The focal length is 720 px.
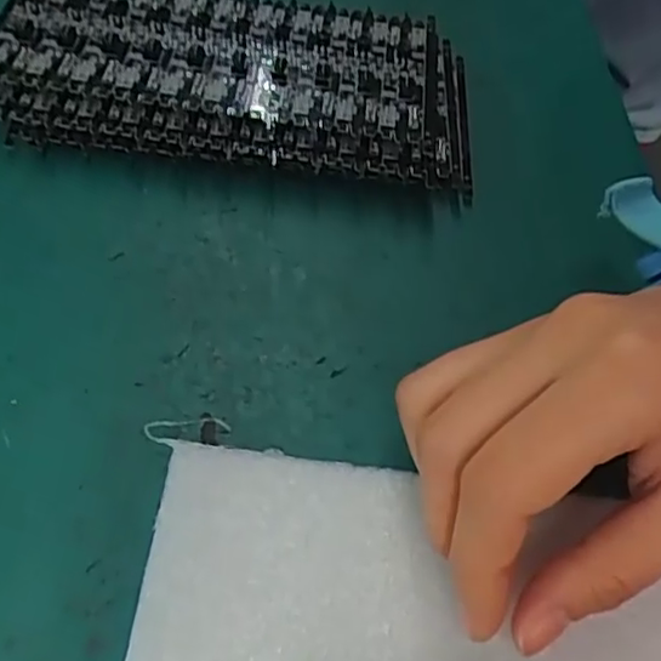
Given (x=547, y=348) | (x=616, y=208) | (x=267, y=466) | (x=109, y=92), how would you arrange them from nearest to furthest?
(x=547, y=348)
(x=267, y=466)
(x=616, y=208)
(x=109, y=92)

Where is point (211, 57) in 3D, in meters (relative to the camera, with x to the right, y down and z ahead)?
(-0.044, -0.101, 0.266)

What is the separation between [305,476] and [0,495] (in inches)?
3.28

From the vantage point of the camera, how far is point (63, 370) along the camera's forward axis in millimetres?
221

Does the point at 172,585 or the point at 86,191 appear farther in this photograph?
the point at 86,191

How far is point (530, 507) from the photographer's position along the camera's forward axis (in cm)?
15.7

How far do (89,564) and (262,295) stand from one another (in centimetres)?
9.8

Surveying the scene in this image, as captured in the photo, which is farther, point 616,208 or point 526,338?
point 616,208

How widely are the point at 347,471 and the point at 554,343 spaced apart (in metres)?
0.069

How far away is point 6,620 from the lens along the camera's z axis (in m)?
0.184

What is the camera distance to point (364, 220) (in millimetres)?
262

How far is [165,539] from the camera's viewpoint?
18.9cm

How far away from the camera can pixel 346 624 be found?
0.181m

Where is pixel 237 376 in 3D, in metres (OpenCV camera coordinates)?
(-0.029, 0.014, 0.226)

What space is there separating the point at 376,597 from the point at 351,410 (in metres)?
0.058

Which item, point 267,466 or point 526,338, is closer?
point 526,338

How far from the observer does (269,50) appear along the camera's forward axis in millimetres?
272

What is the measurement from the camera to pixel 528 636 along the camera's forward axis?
0.566 ft

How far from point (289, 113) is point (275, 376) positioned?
9.7 centimetres

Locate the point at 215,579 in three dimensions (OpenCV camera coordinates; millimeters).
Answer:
(-29, 63, 184)

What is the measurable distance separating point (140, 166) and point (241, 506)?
5.34 inches

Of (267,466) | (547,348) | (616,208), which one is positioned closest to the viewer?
(547,348)

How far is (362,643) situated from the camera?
0.179m
